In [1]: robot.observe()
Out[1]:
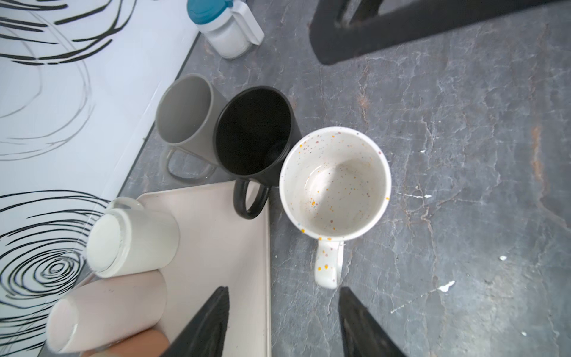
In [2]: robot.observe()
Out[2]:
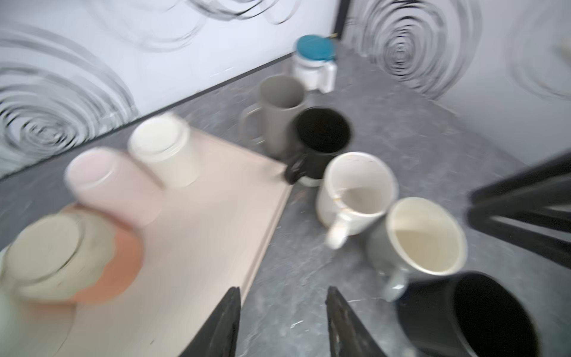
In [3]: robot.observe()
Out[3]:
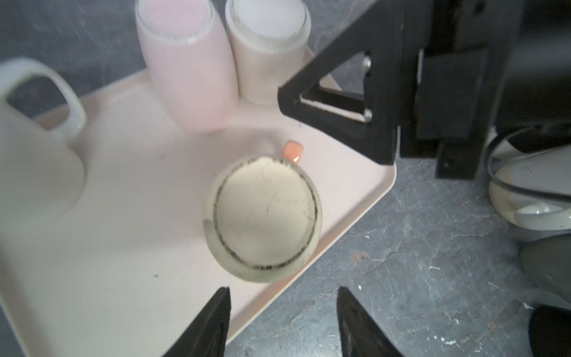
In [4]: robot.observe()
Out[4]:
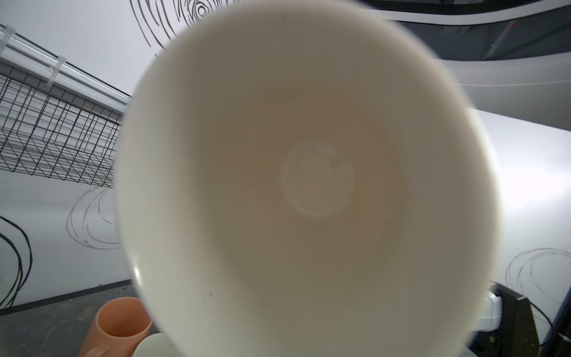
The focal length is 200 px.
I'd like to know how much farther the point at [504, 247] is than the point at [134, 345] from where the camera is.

10.4 inches

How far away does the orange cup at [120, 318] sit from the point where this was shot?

15.3 inches

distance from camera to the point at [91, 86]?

13.5 inches

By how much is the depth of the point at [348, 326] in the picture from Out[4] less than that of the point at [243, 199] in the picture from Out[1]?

5.3 inches

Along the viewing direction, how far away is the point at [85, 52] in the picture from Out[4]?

13.6 inches

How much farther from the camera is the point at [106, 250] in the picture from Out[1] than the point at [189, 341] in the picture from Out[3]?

7.6 inches

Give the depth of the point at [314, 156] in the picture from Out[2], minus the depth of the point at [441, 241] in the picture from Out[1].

2.6 inches

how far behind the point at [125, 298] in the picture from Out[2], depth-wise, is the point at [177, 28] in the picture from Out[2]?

5.1 inches

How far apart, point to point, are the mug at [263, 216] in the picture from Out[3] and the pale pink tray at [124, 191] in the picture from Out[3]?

6.6 inches

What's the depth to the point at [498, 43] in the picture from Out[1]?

8.9 inches

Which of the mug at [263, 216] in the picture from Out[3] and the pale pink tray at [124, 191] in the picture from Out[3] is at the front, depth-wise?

the mug

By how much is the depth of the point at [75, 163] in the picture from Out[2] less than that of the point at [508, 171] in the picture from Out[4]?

15.2 inches

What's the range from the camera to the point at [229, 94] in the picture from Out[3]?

8.0 inches

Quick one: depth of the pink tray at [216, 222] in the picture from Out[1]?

11.9 inches

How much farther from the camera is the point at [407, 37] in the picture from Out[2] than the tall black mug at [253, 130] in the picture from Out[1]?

10.5 inches

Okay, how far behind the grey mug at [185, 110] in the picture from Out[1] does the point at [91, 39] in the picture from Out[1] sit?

3.2 inches

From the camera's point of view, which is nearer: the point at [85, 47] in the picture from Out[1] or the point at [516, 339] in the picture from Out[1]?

the point at [516, 339] in the picture from Out[1]

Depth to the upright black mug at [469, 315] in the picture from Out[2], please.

9.3 inches

